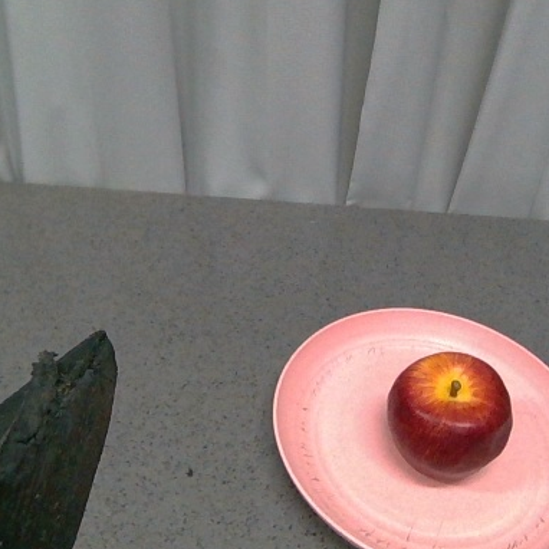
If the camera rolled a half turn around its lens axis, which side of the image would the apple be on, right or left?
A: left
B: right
A

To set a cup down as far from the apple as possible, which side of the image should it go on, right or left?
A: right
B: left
B

